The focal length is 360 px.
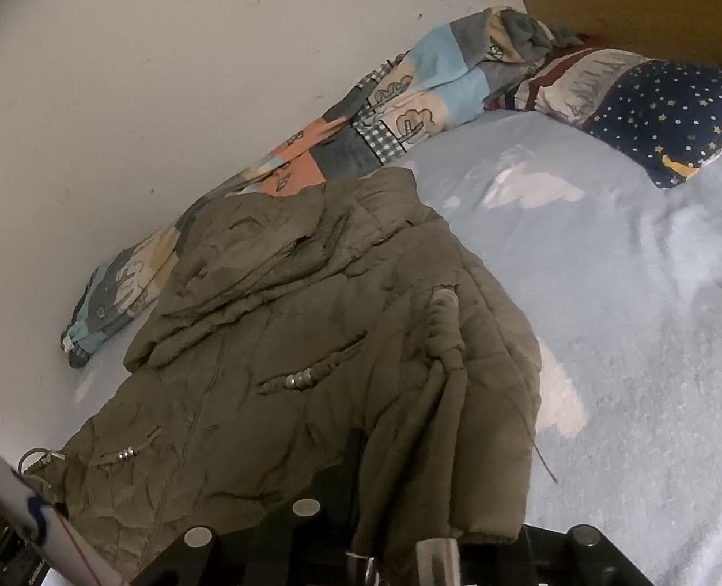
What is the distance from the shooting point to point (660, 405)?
5.62 inches

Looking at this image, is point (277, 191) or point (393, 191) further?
point (277, 191)

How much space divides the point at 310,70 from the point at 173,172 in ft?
2.044

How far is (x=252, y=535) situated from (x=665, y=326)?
260 millimetres

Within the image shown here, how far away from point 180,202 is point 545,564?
1.463 m

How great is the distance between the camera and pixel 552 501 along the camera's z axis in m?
0.142

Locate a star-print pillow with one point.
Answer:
(669, 117)

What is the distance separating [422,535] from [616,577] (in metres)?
0.045

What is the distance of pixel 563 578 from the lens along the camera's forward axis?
4.9 cm

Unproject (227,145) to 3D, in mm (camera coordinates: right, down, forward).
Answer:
(-482, -545, 1147)

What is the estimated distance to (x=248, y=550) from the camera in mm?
61

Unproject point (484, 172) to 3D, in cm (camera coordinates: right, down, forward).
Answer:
(17.6, -18.2, 47.8)

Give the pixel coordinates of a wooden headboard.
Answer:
(652, 7)

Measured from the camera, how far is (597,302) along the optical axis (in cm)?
21.9

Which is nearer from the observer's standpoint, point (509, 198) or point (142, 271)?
point (509, 198)

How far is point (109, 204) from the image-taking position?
1180 millimetres

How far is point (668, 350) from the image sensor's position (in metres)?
0.162

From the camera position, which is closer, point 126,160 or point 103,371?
point 103,371

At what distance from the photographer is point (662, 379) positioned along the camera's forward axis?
0.152m
